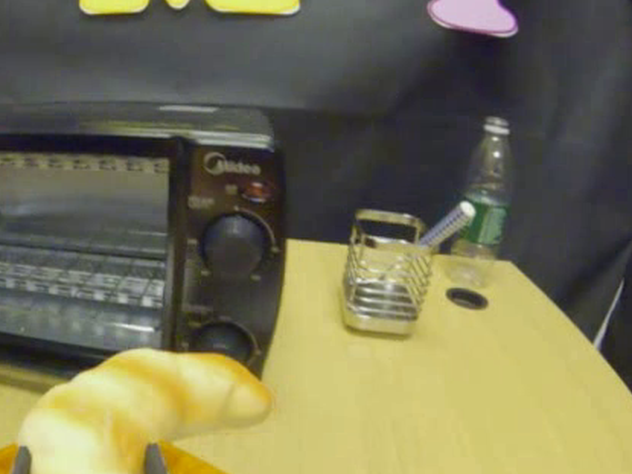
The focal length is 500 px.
| the desk at [474, 465] camera depth (inches) | 12.3 |
| the bottle at [483, 206] camera depth (inches) | 23.5 |
| the electric oven at [55, 226] camera depth (inches) | 19.0 |
| the spot at [70, 368] camera depth (inches) | 11.9 |
| the croissant at [114, 461] camera depth (inches) | 4.6 |
| the spot at [274, 436] camera depth (inches) | 12.4 |
